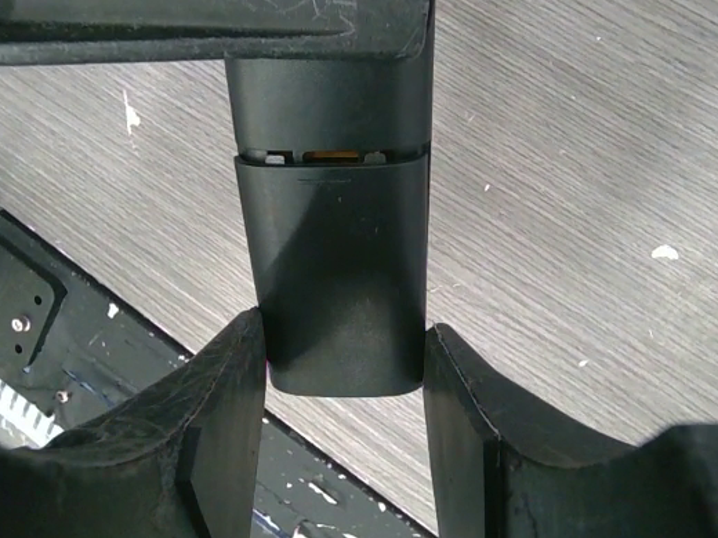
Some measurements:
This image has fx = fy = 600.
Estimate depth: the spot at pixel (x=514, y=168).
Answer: 0.273 m
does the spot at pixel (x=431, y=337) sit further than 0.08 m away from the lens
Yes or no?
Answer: Yes
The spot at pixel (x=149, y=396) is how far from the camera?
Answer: 0.091 m
